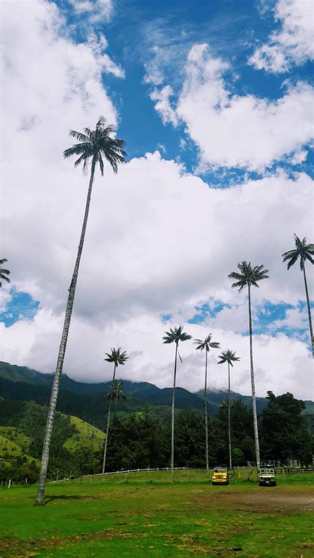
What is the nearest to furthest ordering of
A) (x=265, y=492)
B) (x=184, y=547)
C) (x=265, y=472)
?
1. (x=184, y=547)
2. (x=265, y=492)
3. (x=265, y=472)

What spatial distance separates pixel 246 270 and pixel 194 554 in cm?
4802

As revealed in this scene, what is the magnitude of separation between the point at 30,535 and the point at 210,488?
31027mm

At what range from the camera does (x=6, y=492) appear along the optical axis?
37.5 meters

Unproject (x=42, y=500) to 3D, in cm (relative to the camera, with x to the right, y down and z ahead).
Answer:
(-815, 1571, 2544)

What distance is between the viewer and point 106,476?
6950 cm

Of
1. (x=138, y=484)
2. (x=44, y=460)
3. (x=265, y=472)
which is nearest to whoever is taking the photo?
(x=44, y=460)

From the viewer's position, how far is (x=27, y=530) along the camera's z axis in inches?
610

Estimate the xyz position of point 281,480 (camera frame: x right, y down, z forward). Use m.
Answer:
(16.05, 25.84, 46.12)

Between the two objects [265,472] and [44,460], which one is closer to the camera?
[44,460]

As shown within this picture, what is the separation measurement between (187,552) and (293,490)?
1153 inches

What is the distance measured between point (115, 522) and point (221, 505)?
977 cm

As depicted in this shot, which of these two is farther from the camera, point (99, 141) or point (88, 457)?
point (88, 457)

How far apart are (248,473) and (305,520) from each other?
169ft

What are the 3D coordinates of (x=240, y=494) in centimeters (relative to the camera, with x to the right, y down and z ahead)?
(747, 1923, 3200)

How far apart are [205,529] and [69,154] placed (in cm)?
3321

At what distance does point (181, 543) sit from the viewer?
1283 centimetres

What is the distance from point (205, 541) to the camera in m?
13.0

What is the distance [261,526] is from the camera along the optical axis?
52.9 feet

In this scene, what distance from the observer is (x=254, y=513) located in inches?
801

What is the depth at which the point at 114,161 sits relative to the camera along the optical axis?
121 feet

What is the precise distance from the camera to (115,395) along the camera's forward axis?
7969cm
